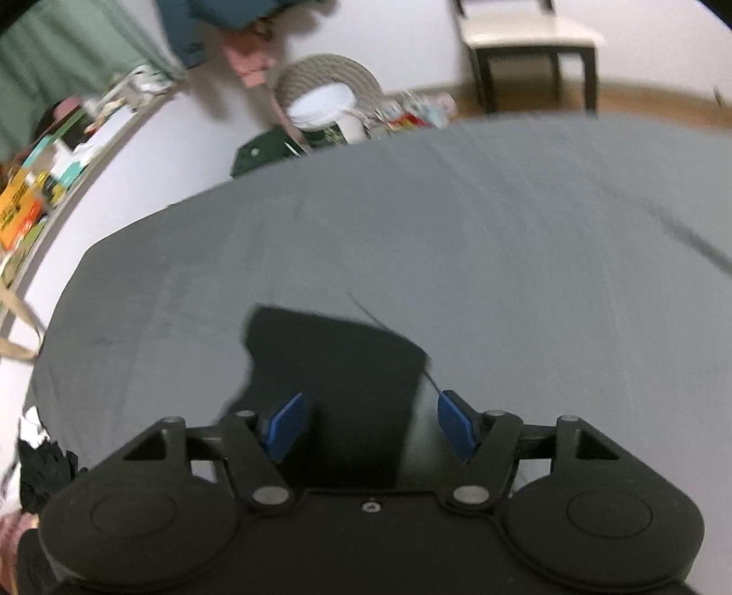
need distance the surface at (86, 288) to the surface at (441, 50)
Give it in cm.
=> about 146.9 centimeters
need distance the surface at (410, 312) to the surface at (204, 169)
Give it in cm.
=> about 122.1 centimeters
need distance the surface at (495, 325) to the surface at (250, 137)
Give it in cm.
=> about 151.7 centimeters
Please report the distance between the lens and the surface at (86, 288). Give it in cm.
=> about 54.1 centimeters
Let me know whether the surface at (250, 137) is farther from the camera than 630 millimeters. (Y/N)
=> Y
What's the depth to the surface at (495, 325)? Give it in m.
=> about 0.237 meters
